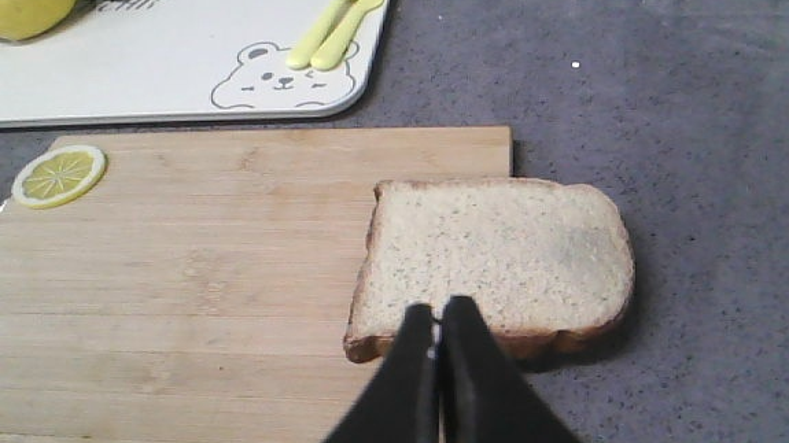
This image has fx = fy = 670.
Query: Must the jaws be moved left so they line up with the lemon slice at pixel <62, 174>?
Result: Yes
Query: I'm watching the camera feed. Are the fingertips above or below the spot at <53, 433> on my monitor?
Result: In the picture, the fingertips are above the spot at <53, 433>.
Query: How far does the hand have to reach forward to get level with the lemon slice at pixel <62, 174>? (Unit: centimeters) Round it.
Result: About 32 centimeters, forward only.
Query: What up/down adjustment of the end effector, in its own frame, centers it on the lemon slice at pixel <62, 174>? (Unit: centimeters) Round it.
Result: Move the gripper 9 centimeters down.
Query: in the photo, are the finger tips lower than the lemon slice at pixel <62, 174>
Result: Yes.
